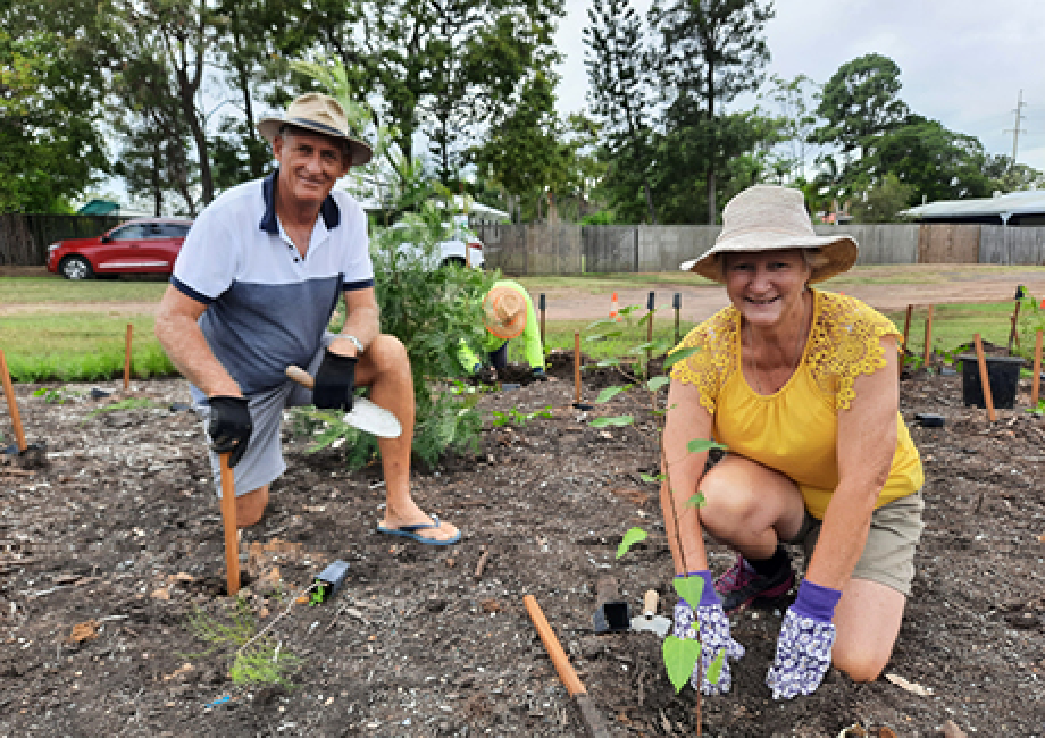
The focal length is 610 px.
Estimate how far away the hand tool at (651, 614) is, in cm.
180.5
